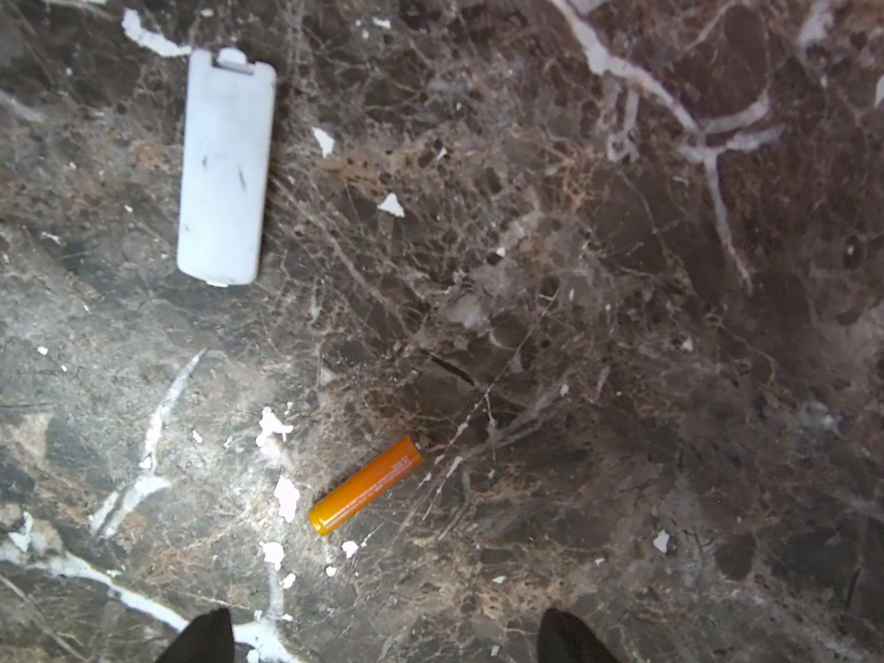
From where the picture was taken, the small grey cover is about 14 cm away.
